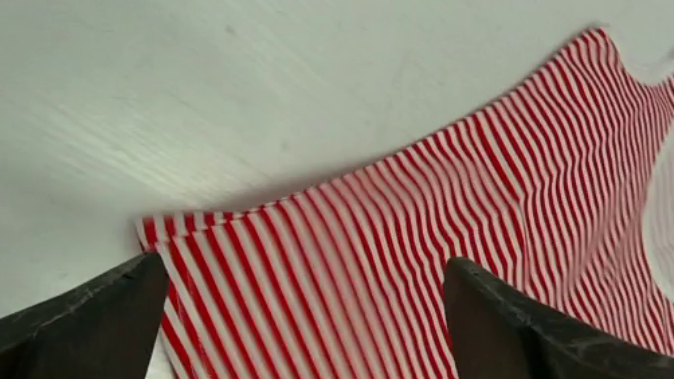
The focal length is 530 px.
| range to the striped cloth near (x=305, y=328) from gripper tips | 6 inches. |
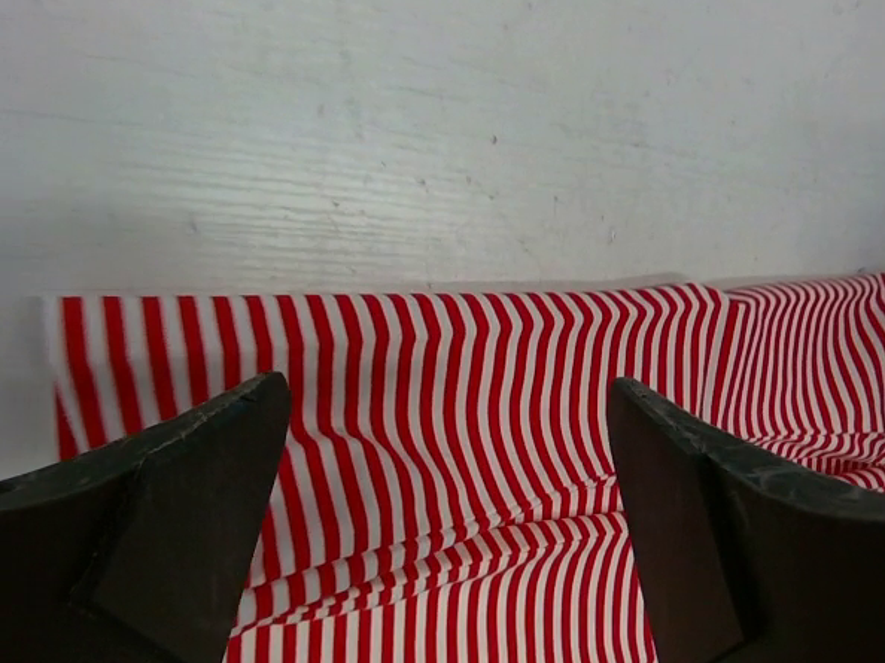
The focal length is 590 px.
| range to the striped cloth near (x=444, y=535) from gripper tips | 4 inches. |
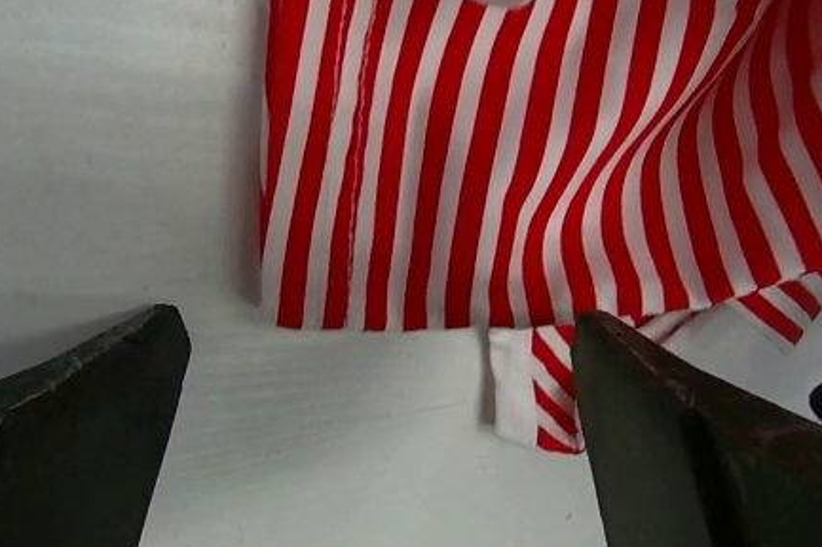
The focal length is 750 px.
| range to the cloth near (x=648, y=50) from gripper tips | 3 inches. |
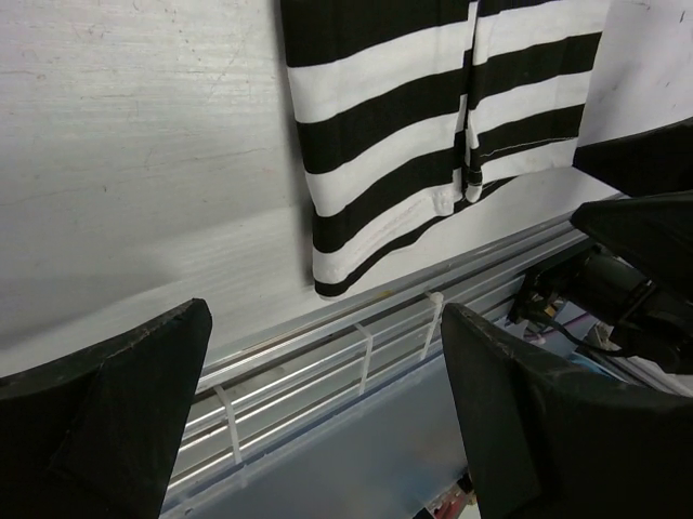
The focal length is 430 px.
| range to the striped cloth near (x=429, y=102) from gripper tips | 4 inches. |
